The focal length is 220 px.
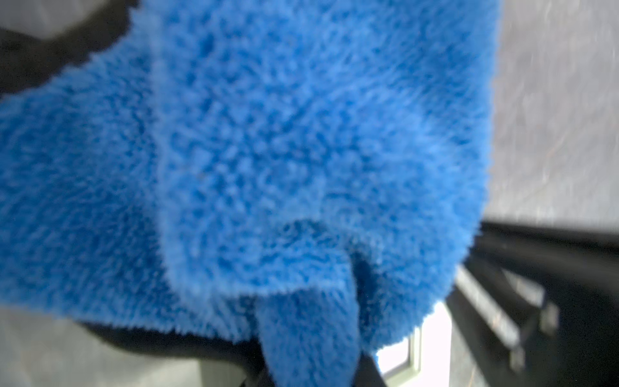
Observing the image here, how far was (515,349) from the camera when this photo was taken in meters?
0.081

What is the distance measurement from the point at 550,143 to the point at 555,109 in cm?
2.9

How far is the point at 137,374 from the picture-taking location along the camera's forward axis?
0.088 m

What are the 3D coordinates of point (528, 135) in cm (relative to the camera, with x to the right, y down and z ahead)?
(19.1, -4.5, 18.8)

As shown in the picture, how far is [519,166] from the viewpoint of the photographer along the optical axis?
0.620 feet

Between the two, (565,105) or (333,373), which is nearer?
(333,373)

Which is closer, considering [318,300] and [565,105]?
[318,300]

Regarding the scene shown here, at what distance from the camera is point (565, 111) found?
21.0 centimetres

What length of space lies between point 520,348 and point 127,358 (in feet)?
0.493

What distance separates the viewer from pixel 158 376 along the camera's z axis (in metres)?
0.091

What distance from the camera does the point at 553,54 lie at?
189 mm

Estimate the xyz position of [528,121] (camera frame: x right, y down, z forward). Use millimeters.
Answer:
(188, -56, 185)

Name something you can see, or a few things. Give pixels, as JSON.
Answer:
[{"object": "cloth", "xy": [284, 151]}]

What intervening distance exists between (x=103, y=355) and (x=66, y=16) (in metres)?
0.115

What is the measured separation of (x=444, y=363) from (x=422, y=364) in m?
0.026

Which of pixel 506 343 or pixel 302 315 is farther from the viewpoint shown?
pixel 506 343

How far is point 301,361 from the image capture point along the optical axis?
54 millimetres

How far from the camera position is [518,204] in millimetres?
197
